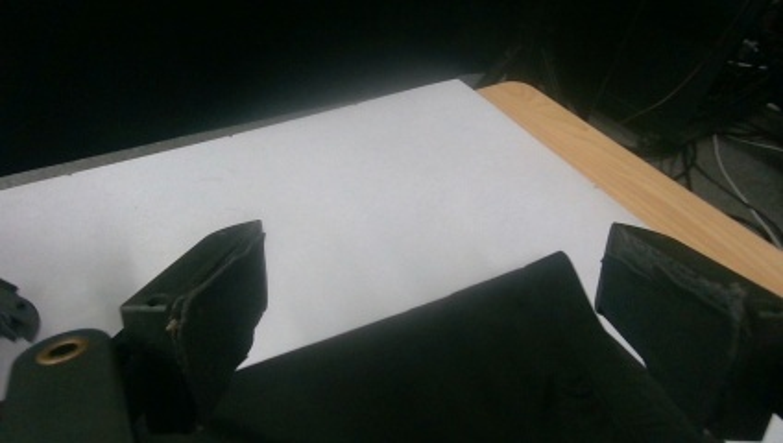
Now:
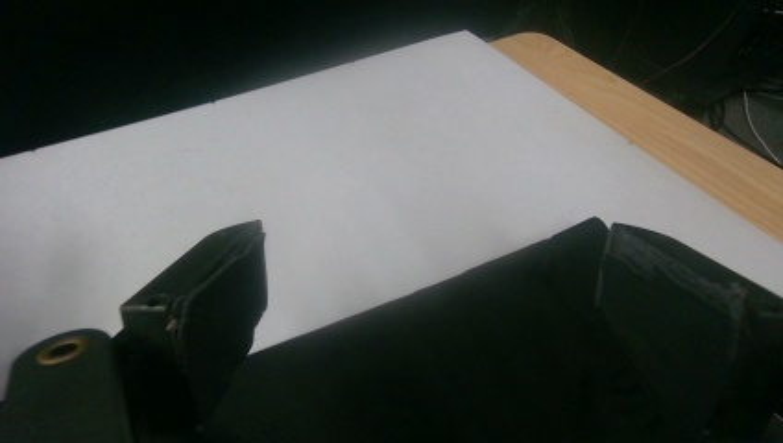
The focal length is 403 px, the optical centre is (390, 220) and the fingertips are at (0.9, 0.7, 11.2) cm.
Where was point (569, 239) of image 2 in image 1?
[540, 268]
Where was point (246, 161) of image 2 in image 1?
[260, 190]
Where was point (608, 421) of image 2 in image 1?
[566, 420]
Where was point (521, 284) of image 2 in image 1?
[499, 305]
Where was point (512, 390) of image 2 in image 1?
[488, 393]
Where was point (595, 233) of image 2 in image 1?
[561, 264]
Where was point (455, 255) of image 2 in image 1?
[443, 279]
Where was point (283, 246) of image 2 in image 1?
[291, 267]
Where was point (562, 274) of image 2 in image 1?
[533, 298]
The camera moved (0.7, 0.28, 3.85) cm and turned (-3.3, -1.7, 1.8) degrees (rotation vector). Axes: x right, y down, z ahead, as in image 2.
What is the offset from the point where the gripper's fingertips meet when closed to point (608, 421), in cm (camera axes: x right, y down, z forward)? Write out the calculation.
Same point in image 1: (566, 420)
Lens distortion: small
Corrected for the turn = (566, 420) rotated by (3.3, 1.7, -1.8) degrees = (581, 389)
Disparity in y = 389 - 421 = -32 px
Pixels from centre = 389 - 220 = 169 px
Depth = (focal length · move down - pixels from centre · move ahead) / disparity = (403 · 0.28 - 169 · 3.85) / (-32) = (112.84 - 650.65) / (-32) = -537.81 / (-32) = 16.8 cm
Right of the camera ≈ 9.2 cm
Down from the camera ≈ 8.5 cm
From the fingertips = (right, down, depth) - fingertips = (9.2, 8.5, 16.8) - (0.9, 0.7, 11.2) = (8.3, 7.8, 5.6) cm
Between the fingers? no
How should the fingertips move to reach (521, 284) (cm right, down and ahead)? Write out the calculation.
Same point in image 1: (499, 305)
Lens distortion: small
Corrected for the turn = (499, 305) rotated by (3.3, 1.7, -1.8) degrees = (513, 278)
Disparity in x = 513 - 521 = -8 px, too small to triangulate
Estimated depth ≈ 20.1 cm
Right of the camera = (x - centre x) · depth / focal length = (521 - 390) · 20.1 / 403 = 6.5 cm
Down from the camera = (y - centre y) · depth / focal length = (284 - 220) · 20.1 / 403 = 3.2 cm
From the fingertips = (right, down, depth) - fingertips = (6.5, 3.2, 20.1) - (0.9, 0.7, 11.2) = (5.6, 2.5, 8.9) cm
Between the fingers? no
